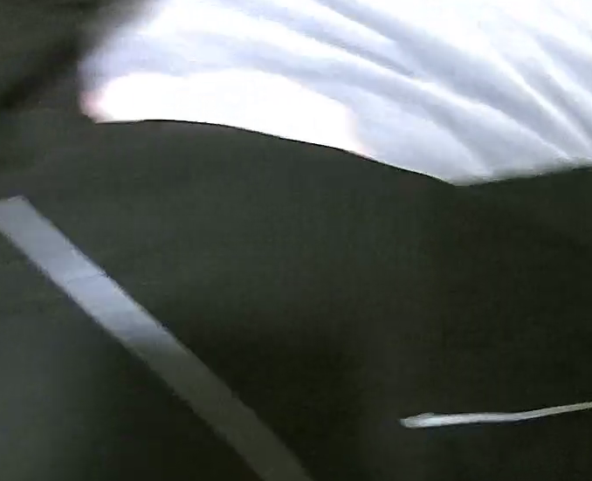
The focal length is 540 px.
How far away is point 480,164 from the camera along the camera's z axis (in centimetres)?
29.1

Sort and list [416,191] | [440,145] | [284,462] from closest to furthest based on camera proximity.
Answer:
[284,462] < [416,191] < [440,145]

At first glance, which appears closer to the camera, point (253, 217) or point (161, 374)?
point (161, 374)

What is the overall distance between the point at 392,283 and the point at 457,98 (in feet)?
0.508

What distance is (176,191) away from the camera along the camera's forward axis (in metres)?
0.224

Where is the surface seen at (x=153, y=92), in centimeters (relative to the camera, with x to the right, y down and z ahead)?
(-7.7, -8.1, 27.9)

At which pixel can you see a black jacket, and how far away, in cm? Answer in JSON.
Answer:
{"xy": [269, 336], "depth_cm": 19.6}

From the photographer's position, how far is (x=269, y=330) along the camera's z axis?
0.649 ft

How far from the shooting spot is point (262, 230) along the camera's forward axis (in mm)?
221

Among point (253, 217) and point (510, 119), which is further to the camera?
point (510, 119)

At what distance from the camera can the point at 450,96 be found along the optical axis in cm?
31.4

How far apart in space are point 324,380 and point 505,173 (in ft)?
0.569

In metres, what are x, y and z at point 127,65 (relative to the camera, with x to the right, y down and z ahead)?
(-0.096, -0.102, 0.288)

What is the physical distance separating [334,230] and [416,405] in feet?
0.261

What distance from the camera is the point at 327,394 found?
18.8cm

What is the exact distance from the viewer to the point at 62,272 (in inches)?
7.63

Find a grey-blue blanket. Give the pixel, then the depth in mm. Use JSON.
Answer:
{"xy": [444, 30], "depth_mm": 338}

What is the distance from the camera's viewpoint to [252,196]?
0.752 feet

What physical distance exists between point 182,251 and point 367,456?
0.104 metres
